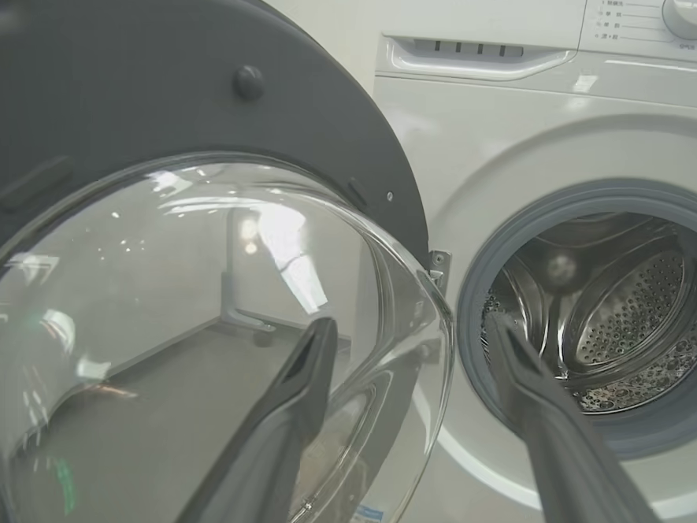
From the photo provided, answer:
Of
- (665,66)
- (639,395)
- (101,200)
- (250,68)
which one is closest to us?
(101,200)

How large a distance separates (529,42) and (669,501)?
53.7cm

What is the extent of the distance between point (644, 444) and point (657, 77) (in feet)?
1.299

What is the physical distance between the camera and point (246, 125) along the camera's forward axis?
8.07 inches

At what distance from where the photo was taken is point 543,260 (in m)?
0.418

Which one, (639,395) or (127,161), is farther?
(639,395)

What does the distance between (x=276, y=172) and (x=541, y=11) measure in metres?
0.316

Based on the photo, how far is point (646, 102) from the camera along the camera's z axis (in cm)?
32.8

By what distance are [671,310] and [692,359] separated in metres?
0.059

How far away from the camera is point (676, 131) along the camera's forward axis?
0.327 m

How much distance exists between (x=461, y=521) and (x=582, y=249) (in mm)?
384

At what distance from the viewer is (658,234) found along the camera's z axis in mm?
375

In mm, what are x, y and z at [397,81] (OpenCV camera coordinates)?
(50, -182, 397)

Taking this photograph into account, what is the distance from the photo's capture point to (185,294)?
0.191 meters

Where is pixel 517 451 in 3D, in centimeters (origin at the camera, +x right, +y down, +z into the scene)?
(21.1, 23.9, 45.2)

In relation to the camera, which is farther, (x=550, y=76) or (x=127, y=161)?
(x=550, y=76)

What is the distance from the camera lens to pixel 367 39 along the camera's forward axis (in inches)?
15.64

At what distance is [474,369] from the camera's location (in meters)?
0.455

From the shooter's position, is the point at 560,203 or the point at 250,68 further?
the point at 560,203

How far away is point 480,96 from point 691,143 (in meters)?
0.203

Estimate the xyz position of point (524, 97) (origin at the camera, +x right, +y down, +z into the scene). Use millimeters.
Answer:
(169, -160, 363)

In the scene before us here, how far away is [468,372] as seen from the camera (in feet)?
1.503

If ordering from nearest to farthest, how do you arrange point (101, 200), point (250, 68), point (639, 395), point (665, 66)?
1. point (101, 200)
2. point (250, 68)
3. point (665, 66)
4. point (639, 395)
